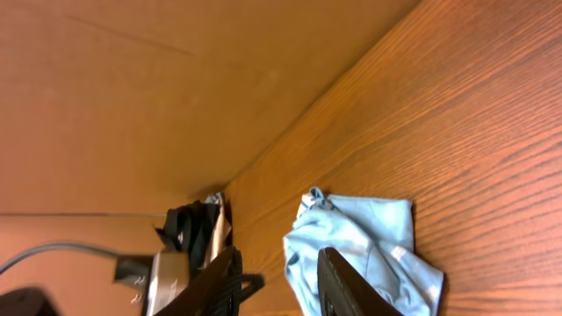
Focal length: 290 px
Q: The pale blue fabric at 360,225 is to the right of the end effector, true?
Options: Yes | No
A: Yes
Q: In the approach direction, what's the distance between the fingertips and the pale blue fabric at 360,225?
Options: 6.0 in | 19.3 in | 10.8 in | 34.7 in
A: 10.8 in
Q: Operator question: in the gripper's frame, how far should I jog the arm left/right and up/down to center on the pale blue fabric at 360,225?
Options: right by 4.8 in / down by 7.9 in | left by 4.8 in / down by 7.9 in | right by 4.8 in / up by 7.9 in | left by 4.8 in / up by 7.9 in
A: right by 4.8 in / down by 7.9 in
